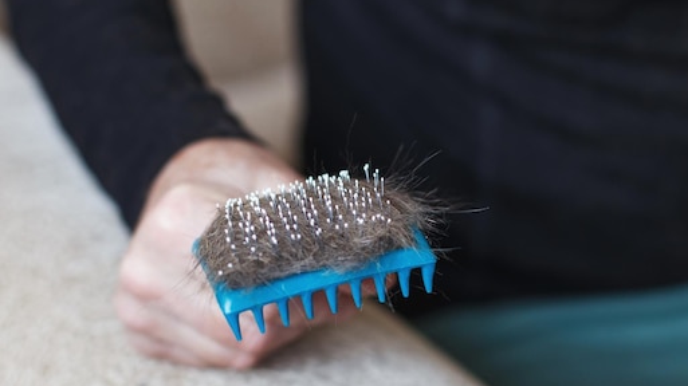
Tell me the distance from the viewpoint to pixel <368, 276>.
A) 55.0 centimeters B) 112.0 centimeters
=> A)
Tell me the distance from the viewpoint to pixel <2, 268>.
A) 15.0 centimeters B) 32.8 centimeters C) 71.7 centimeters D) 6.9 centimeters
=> C)
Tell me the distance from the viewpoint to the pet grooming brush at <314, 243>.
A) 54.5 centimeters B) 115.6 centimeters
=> A)
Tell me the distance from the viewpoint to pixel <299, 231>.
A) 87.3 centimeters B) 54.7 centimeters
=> B)
